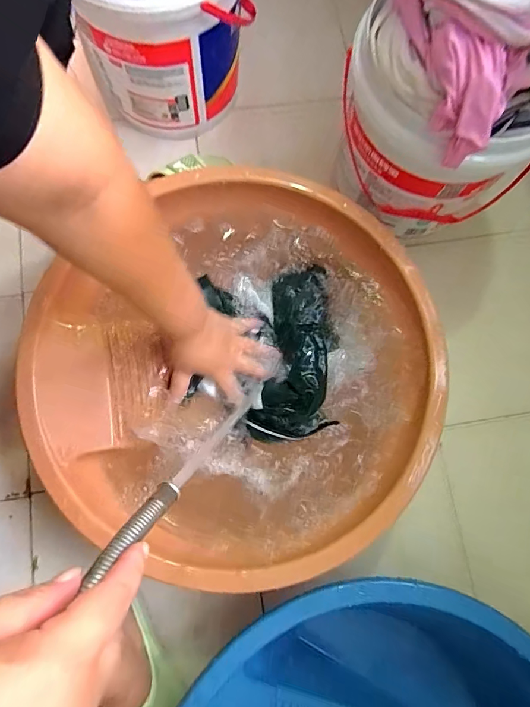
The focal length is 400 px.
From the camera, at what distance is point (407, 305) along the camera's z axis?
0.517 meters

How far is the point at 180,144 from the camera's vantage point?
0.711 m

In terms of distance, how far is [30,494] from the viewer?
22.60 inches

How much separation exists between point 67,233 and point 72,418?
35.8 centimetres

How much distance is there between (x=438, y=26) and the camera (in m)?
0.361

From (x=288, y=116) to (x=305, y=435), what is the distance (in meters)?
0.575

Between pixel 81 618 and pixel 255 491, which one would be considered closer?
pixel 81 618

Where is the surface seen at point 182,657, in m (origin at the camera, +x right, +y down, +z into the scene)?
(-0.108, 0.398, 0.527)

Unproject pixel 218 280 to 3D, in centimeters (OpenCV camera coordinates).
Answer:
(-6.1, -9.7, 53.5)

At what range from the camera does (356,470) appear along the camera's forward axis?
1.577 ft

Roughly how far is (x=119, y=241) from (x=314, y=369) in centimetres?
27.7

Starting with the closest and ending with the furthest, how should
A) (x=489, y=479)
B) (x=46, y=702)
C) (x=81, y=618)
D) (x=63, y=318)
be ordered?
1. (x=46, y=702)
2. (x=81, y=618)
3. (x=63, y=318)
4. (x=489, y=479)

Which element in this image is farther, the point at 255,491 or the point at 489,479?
the point at 489,479

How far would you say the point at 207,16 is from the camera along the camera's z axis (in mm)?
511

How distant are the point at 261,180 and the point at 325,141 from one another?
24.6 cm

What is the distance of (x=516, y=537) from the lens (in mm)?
563

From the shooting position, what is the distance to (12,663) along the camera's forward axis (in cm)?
13.9

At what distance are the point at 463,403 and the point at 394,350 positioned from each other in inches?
8.20

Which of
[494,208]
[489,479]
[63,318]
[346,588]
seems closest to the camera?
[346,588]

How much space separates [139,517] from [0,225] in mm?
643

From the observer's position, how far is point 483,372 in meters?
0.653

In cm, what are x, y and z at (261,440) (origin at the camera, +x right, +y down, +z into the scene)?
(-0.5, 10.5, 48.6)

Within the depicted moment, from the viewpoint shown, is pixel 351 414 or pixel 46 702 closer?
pixel 46 702
